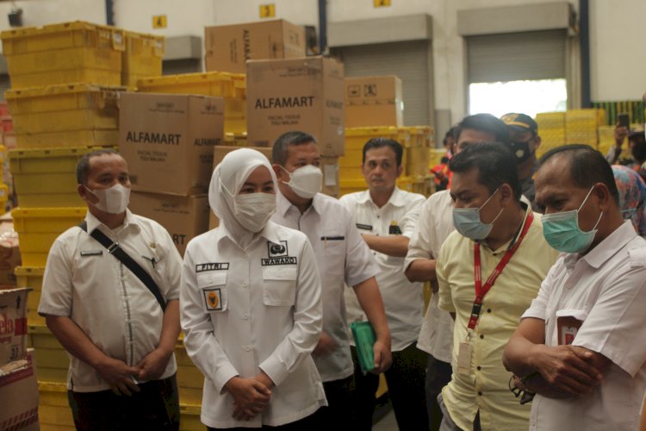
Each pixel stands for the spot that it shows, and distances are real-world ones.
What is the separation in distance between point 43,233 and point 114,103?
0.86 m

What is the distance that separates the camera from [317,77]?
396cm

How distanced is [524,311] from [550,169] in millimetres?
547

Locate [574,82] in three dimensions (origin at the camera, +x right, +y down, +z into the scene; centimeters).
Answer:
(363, -192, 1077)

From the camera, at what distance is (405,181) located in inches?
224

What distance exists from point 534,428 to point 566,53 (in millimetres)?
9772

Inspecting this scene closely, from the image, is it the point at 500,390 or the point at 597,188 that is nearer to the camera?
the point at 597,188

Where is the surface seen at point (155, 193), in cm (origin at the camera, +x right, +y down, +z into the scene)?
(-91, -12, 407)

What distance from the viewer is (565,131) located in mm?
9727

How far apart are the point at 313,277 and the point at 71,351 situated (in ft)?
3.81

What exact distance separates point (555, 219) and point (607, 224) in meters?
0.12

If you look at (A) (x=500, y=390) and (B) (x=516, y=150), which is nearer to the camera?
(A) (x=500, y=390)

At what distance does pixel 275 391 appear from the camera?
2.46 metres

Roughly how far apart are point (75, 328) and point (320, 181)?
119cm

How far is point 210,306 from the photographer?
2.46 metres

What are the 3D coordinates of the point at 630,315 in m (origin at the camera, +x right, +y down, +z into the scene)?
(0.70, 0.23, 1.70)

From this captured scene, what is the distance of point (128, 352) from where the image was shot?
121 inches

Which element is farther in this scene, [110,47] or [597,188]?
[110,47]

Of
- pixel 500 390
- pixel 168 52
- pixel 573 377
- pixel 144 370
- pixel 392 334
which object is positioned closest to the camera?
pixel 573 377

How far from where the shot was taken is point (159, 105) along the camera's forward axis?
4.02 m

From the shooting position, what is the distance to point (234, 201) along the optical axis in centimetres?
254

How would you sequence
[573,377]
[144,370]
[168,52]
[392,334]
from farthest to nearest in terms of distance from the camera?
[168,52], [392,334], [144,370], [573,377]

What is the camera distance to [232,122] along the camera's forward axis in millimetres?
4590
